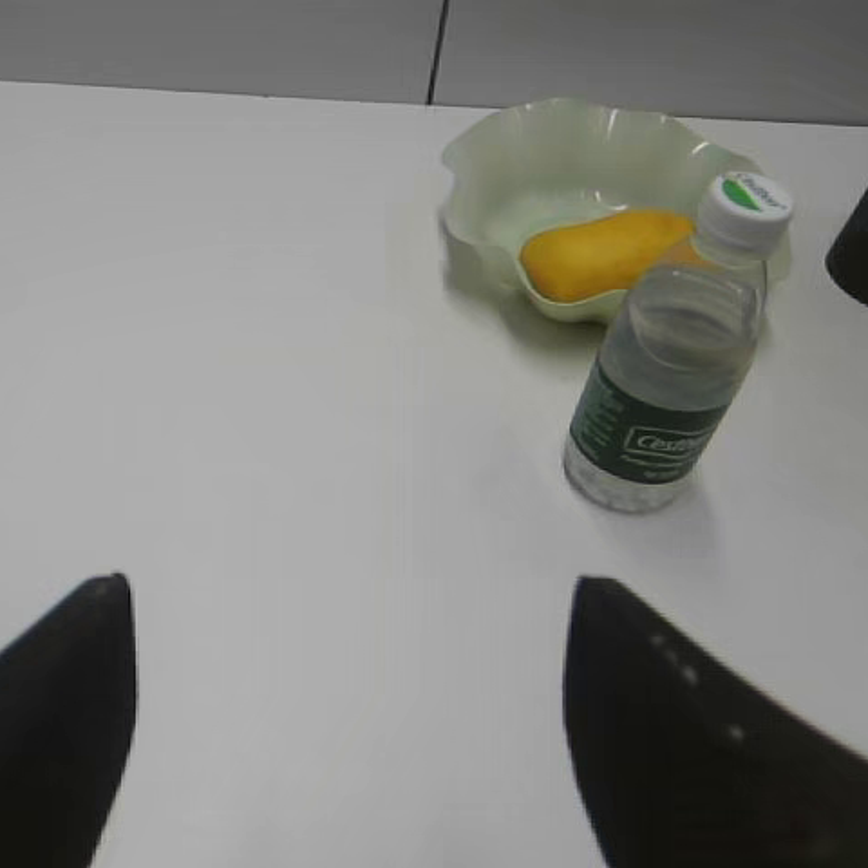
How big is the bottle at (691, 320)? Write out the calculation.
Real size ≈ 16.7 cm
Endpoints: (600, 504), (764, 177)
Size in the image = √((764 − 600)² + (504 − 177)²) = 366 px
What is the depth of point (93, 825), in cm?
10.4
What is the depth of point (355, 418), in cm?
46.8
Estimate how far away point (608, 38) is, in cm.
66.9
